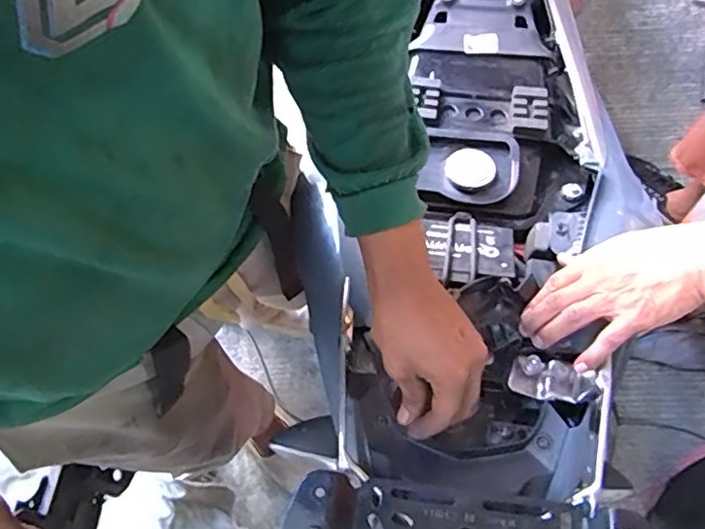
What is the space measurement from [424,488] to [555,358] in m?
0.174

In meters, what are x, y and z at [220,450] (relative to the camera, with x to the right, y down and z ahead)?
(-0.190, 0.267, 0.852)

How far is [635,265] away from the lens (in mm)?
486

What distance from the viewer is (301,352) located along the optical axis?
141.4 cm

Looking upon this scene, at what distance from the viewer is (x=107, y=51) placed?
0.716 ft

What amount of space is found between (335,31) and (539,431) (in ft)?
1.196

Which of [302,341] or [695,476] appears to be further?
[302,341]

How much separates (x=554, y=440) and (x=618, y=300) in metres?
0.130

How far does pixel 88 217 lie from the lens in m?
0.271

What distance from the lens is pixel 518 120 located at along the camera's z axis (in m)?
0.697

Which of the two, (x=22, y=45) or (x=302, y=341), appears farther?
(x=302, y=341)

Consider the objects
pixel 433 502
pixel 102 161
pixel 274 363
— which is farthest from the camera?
pixel 274 363

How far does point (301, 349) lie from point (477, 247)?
853 mm

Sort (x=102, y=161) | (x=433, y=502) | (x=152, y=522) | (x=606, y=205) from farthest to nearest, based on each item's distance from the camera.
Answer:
(x=152, y=522) → (x=606, y=205) → (x=433, y=502) → (x=102, y=161)

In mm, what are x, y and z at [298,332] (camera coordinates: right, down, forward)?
(-128, 159, 1394)

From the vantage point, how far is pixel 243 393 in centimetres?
99.8

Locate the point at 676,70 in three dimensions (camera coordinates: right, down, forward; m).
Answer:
(0.844, -0.505, 1.557)

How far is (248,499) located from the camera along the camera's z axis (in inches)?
51.95

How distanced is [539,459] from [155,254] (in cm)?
35.7

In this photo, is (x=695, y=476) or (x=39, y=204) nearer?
(x=39, y=204)

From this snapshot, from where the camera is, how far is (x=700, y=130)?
102.7 centimetres

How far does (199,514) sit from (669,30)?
163.2 centimetres

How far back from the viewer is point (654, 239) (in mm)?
501
